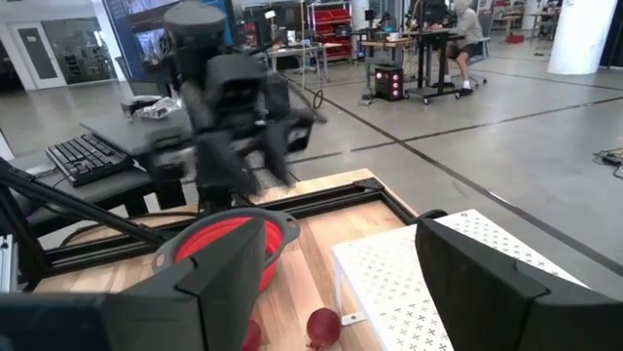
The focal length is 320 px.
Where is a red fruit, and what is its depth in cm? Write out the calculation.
Location: (323, 323)
Opposite edges: (307, 329), (340, 329)
Size in the image = 340 - 307 = 33 px
True size ≈ 4.5 cm
Depth = focal length · true size / size in the image = 320 · 4.5 / 33 = 43.6 cm
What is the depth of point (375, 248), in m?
0.40
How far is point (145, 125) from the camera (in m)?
1.03
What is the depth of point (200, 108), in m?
0.35
